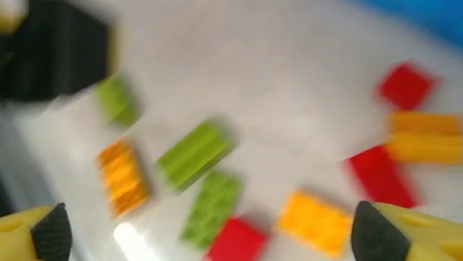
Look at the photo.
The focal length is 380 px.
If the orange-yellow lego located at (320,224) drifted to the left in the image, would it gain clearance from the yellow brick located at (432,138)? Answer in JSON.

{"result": "yes"}

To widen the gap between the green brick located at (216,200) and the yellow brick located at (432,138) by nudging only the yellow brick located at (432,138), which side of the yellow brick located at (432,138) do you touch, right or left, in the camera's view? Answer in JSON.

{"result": "left"}

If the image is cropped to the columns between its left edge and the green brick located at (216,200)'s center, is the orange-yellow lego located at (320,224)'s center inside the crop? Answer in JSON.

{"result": "no"}

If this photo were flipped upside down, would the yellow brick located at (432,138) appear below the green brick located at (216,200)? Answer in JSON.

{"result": "yes"}

